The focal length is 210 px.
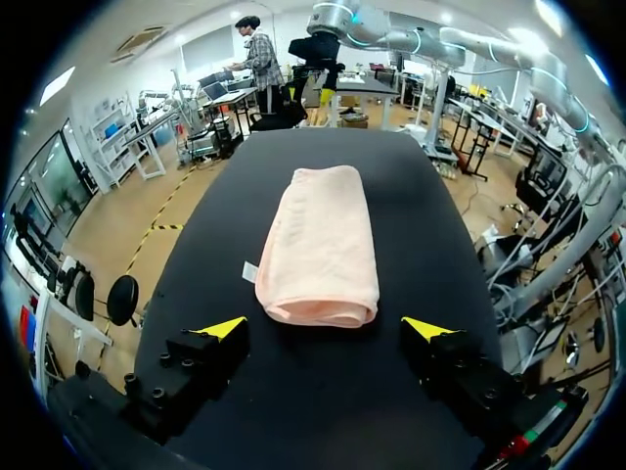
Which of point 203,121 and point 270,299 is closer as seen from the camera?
point 270,299

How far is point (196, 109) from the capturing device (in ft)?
6.293

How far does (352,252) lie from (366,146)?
47.5 centimetres

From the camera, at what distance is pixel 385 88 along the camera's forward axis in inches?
55.65

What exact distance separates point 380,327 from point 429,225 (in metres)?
0.256

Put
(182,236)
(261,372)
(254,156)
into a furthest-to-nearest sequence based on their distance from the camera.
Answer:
(254,156) → (182,236) → (261,372)

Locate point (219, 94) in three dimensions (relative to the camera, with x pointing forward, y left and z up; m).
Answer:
(1.602, 1.093, 1.595)

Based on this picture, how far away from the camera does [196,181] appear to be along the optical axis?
6.200 ft

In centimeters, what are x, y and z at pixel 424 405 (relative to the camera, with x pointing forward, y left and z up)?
(20.3, -14.9, -23.6)

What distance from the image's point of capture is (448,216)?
430mm

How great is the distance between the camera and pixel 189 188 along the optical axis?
182.9 centimetres

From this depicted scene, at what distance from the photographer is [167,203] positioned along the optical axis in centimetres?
171.8

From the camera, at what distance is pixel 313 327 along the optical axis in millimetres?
294

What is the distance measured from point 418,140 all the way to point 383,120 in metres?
0.740

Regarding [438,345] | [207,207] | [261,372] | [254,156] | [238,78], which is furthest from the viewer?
[238,78]

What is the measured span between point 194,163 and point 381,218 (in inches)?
104.44

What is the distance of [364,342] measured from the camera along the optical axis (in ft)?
0.905

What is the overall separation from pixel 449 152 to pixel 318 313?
2.460 m

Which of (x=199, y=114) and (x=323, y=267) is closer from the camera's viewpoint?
(x=323, y=267)

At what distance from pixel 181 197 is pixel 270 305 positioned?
210.2 centimetres

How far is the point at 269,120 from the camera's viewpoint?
1.750 meters

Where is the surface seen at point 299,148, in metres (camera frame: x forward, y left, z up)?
(0.639, 0.072, 0.315)

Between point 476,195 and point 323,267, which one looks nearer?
point 323,267
